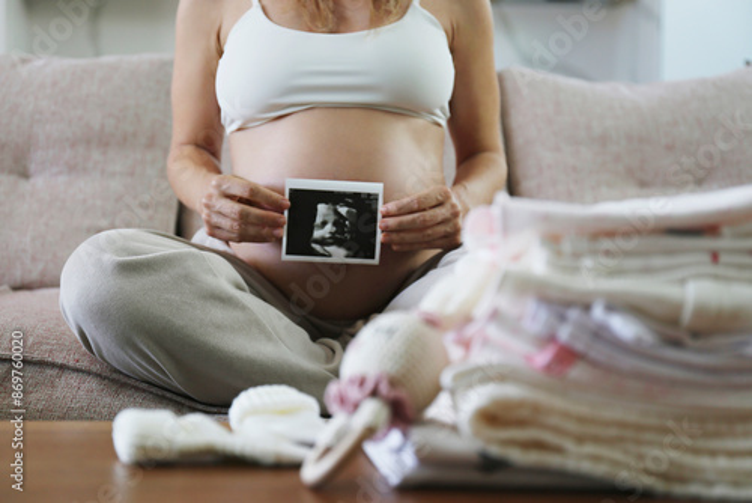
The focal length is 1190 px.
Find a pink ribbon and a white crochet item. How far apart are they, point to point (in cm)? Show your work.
Pink ribbon: at (369, 389), depth ≈ 79.1 cm
White crochet item: at (208, 438), depth ≈ 83.8 cm
Offset across the image ≈ 12.1 cm
Depth offset = 83.8 - 79.1 = 4.7 cm
Distance = √(offset across the image² + depth offset²) = √(12.1² + 4.7²) = 13.0 cm
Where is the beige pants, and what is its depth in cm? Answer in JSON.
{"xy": [199, 317], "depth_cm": 116.5}
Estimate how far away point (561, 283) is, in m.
0.77
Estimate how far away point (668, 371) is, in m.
0.78
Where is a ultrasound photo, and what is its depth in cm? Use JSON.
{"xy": [333, 222], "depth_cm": 128.8}
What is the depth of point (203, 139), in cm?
153.9
